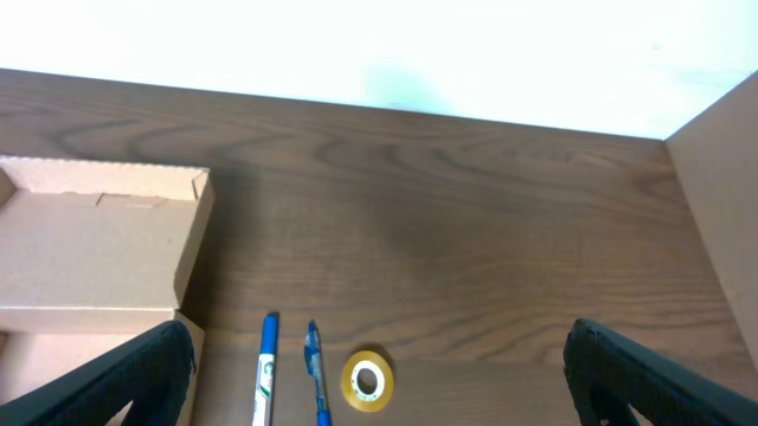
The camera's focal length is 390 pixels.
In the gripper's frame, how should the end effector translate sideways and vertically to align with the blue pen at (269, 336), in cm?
Move 11.3cm left and 21.5cm down.
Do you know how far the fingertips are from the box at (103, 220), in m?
Something like 0.385m.
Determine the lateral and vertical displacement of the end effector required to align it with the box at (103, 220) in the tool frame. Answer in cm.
It's 26.8cm left and 9.2cm down.
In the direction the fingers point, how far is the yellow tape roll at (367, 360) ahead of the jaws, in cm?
Estimated 22.6cm.
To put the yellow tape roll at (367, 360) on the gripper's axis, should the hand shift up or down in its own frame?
Move down.
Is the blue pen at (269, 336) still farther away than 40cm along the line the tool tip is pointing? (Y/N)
N
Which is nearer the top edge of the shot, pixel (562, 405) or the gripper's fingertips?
The gripper's fingertips are nearer the top of the shot than pixel (562, 405).
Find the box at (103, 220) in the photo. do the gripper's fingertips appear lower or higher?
The gripper's fingertips are lower in the photo.
